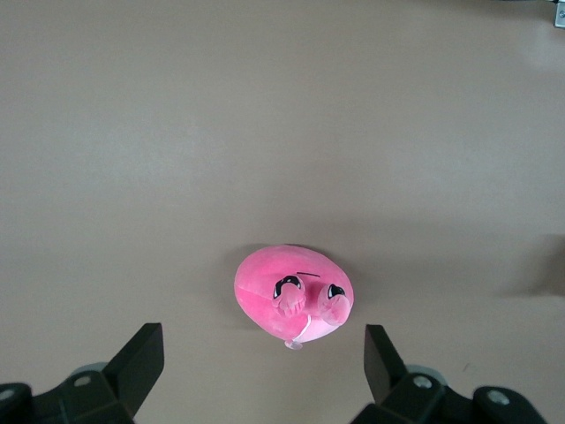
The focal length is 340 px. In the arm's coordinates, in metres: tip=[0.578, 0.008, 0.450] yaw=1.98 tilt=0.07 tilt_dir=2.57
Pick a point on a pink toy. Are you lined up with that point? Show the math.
Pink toy: pixel (295, 293)
Where the gripper would land: (265, 238)
Error right in the image ~ 0.037 m
Error up in the image ~ -0.051 m
Image right, in the arm's axes = (cos(yaw), sin(yaw)) = (cos(1.98), sin(1.98)) = (-0.398, 0.917)
Image up, in the arm's axes = (-sin(yaw), cos(yaw)) = (-0.917, -0.398)
Move = error right * image right + error up * image up = 0.037 * (-0.398, 0.917) + (-0.051) * (-0.917, -0.398) = (0.032, 0.054) m
Goal = tip + move = (0.578, 0.008) + (0.032, 0.054) = (0.610, 0.062) m
Length of the move = sqrt(0.032**2 + 0.054**2) = 0.063 m
Lined up (within 0.02 m)? 0.063 >= 0.02, so no
